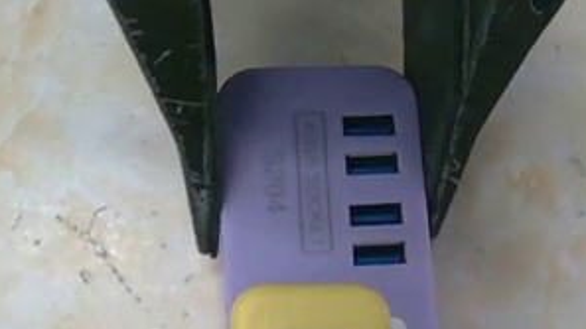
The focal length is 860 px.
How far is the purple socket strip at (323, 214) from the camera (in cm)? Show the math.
Actual size: about 4.7 cm
Endpoints: (223, 214), (427, 214)
Size in pixels = 427 - 223 = 204 px
Depth = focal length * actual size / size in pixels = 860 * 4.7 / 204 = 19.8 cm
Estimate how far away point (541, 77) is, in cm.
24.1
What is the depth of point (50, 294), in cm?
22.6
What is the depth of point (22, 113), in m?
0.23
